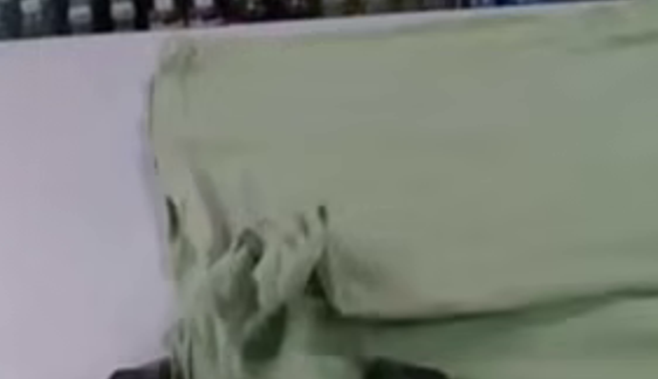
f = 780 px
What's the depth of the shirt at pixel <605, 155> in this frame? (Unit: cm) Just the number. 35.8
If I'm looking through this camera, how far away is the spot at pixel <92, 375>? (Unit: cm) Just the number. 23.7
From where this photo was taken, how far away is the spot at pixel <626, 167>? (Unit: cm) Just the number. 35.0
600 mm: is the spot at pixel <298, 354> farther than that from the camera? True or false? false
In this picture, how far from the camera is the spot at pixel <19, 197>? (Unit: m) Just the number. 0.327
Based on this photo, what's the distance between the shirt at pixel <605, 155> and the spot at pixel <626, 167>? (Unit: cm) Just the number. 1.2
